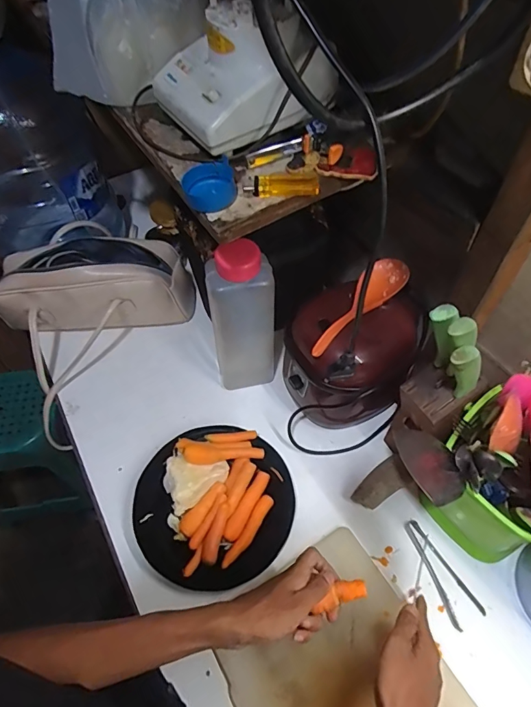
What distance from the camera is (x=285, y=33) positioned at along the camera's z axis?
43.6 centimetres

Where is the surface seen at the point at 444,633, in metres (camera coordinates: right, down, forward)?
(0.224, 0.351, 0.544)

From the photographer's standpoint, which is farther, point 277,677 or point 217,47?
point 277,677

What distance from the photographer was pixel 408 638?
0.444 metres

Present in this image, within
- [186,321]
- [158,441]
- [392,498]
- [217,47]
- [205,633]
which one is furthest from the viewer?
[186,321]

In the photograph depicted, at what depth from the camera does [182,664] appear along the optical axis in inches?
20.70

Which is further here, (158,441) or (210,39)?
(158,441)

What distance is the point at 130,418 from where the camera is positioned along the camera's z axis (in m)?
0.753

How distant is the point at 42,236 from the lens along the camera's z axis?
0.910 meters

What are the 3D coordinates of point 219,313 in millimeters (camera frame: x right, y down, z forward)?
(-66, -57, 601)

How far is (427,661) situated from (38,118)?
940 millimetres

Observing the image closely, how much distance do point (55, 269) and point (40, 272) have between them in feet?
0.084

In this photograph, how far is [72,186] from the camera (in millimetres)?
777

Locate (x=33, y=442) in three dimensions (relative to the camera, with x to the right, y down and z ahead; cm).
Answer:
(-62.1, 23.8, 113.5)

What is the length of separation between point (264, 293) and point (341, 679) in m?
0.482

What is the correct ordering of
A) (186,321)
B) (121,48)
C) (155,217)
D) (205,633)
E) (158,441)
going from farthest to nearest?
(155,217)
(186,321)
(158,441)
(121,48)
(205,633)

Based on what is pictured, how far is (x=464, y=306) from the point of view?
497mm

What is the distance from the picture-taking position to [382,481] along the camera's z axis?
617mm

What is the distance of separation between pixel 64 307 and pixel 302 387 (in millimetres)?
465

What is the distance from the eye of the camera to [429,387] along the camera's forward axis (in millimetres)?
540

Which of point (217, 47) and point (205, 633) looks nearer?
point (205, 633)

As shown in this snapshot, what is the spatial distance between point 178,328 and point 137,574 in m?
0.440

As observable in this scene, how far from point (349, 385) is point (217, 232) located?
0.960 ft
